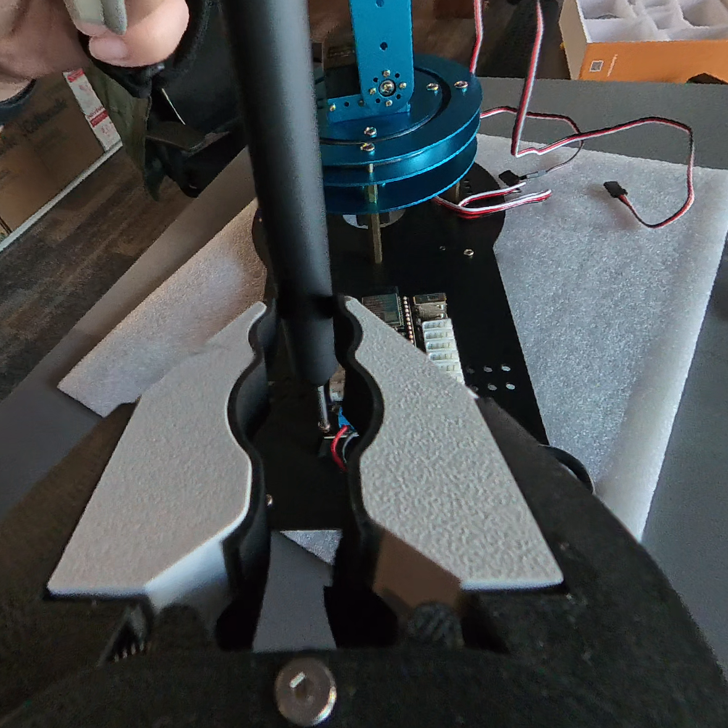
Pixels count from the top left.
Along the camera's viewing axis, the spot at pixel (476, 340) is 25.0 cm out.
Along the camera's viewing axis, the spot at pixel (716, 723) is 5.7 cm out.
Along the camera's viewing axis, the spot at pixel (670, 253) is 28.3 cm out.
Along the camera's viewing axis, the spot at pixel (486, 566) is 6.9 cm out.
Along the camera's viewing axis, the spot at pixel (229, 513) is 7.2 cm out.
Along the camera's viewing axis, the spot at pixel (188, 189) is 152.9 cm out.
